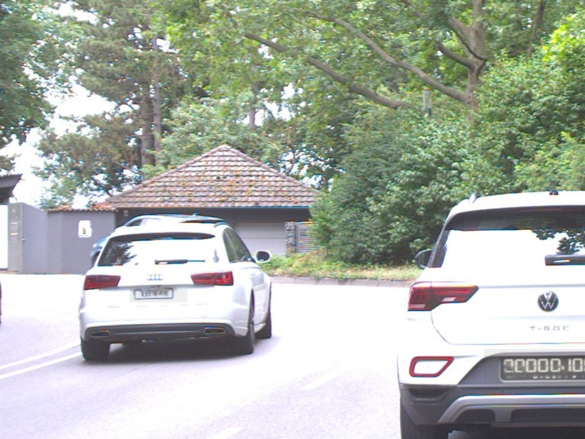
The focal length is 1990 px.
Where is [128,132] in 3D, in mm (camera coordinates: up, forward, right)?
(3065, 70621, -5791)

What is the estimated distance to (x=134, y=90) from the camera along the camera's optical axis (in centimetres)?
7128

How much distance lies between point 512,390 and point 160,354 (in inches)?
484

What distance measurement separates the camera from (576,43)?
3746 cm

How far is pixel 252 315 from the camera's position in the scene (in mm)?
20609

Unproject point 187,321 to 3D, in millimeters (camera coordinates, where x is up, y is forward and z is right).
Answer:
(-1026, 20198, -1064)

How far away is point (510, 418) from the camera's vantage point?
1017 cm

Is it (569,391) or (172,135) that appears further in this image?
(172,135)

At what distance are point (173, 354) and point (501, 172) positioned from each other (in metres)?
18.4

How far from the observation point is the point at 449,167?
4111cm

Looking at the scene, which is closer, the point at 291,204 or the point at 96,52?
the point at 291,204

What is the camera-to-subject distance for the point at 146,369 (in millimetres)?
20049

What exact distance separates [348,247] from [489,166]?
715 centimetres

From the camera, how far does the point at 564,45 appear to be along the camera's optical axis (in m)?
39.8

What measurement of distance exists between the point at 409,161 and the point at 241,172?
17.4 meters

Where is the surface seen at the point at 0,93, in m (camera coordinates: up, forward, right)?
(3.84, 61.41, -8.96)

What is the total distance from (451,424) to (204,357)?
37.7 feet

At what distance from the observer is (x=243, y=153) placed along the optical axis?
6128 centimetres

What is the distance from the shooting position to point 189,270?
20.3 metres

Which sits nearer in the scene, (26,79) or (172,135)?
(26,79)

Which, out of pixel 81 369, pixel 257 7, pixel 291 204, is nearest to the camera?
pixel 81 369

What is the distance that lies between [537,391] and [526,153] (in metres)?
30.1

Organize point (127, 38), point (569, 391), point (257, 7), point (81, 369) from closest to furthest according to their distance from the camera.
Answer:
point (569, 391), point (81, 369), point (257, 7), point (127, 38)
